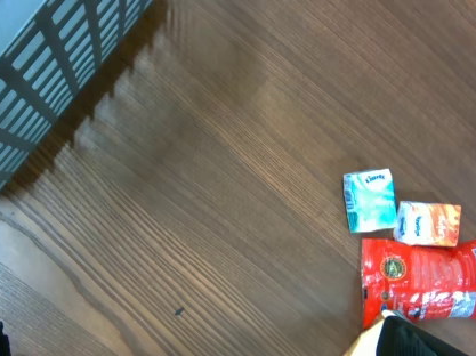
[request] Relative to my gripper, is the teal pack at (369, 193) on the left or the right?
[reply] right
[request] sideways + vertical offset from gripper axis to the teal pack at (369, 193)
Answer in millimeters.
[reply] 208 right / 106 down
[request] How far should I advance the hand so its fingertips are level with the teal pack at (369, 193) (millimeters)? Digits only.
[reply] 330
